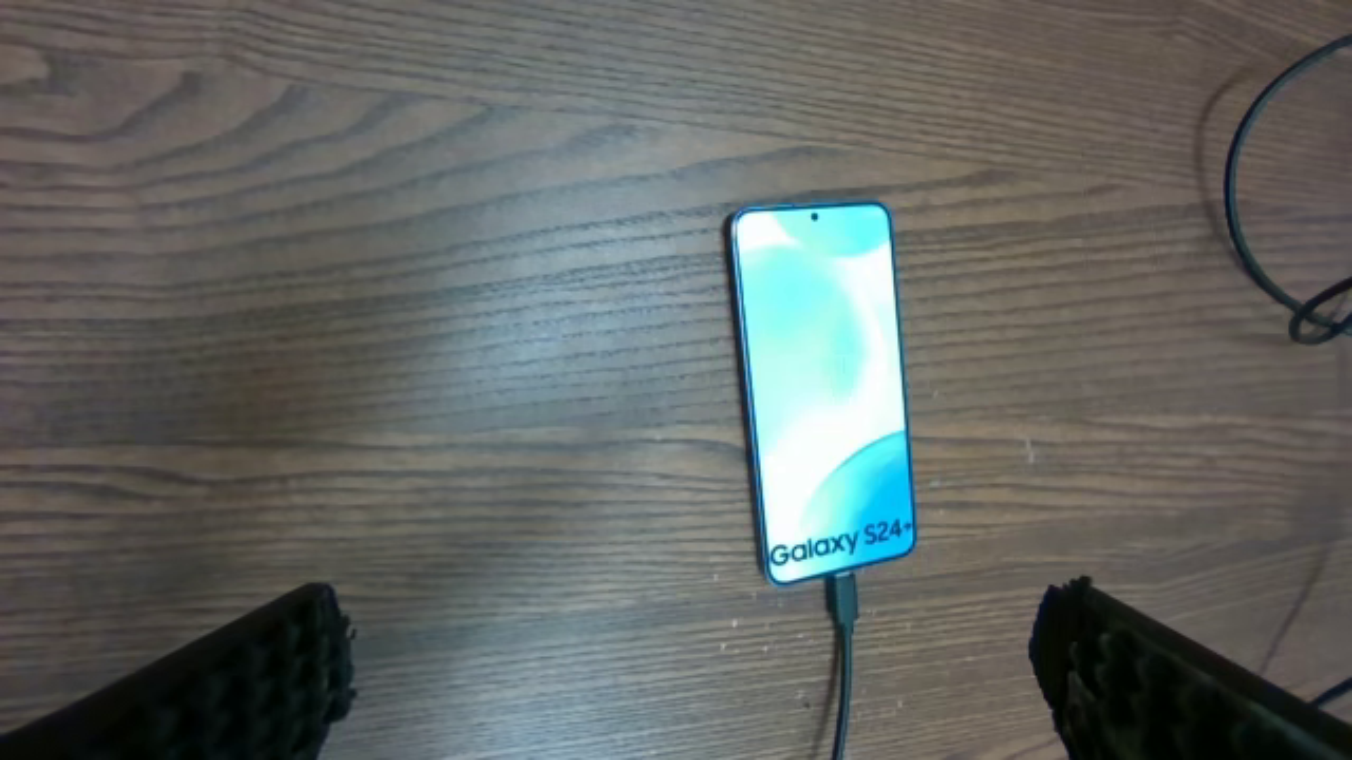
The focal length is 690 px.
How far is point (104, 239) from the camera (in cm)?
21.5
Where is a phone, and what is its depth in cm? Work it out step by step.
Location: (814, 271)
Edges: (808, 205), (841, 570)
Apparent span = sqrt((841 - 808)^2 + (570 - 205)^2) = 366 px
Actual span: about 15.6 cm
Depth = focal length * actual span / apparent span = 690 * 15.6 / 366 = 29.4 cm
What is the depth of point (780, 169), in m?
0.287
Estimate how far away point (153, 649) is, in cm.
22.5
